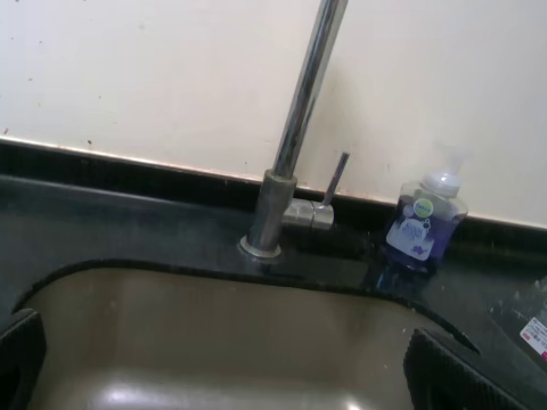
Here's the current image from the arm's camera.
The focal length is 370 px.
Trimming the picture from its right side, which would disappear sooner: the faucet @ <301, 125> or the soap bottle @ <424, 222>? the soap bottle
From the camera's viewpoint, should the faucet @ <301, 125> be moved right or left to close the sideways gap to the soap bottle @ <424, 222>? right
